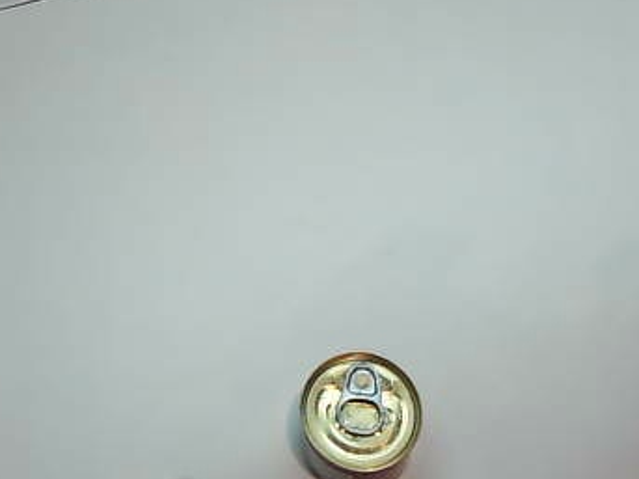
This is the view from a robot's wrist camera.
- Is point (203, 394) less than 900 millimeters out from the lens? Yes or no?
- Yes.
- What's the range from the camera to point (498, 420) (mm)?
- About 422 millimeters from the camera.
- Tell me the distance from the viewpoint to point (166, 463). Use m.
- It's about 0.406 meters away.
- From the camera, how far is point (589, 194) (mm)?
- 492 millimeters, roughly.
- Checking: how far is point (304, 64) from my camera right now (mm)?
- Maybe 539 millimeters.
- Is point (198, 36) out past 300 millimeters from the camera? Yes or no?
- Yes.
